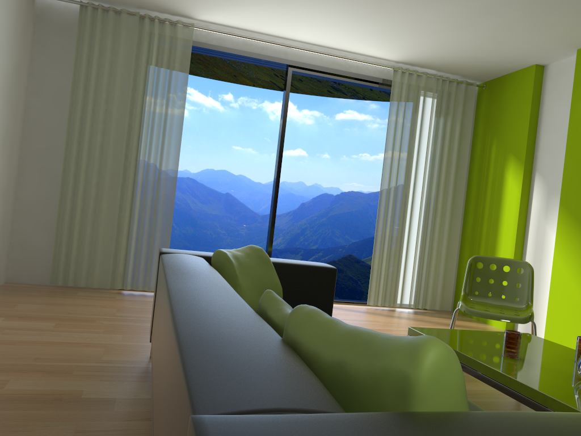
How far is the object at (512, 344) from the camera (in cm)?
236.2
